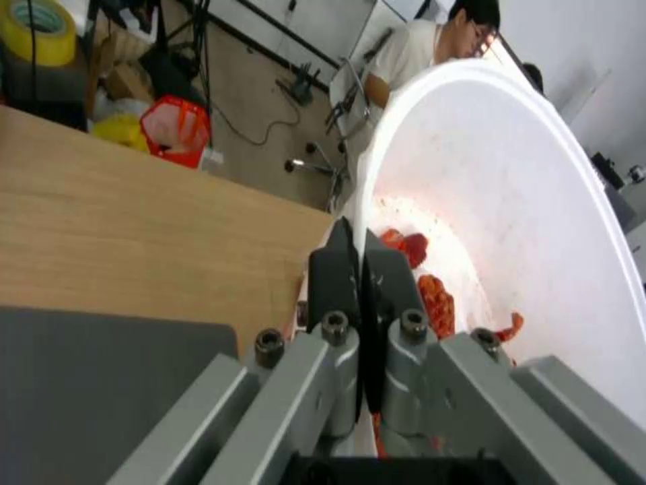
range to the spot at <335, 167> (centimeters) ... 274.2
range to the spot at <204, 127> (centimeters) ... 149.3
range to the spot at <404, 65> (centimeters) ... 178.0
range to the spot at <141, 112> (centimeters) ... 142.9
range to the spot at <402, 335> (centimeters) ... 9.5
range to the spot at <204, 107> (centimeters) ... 173.1
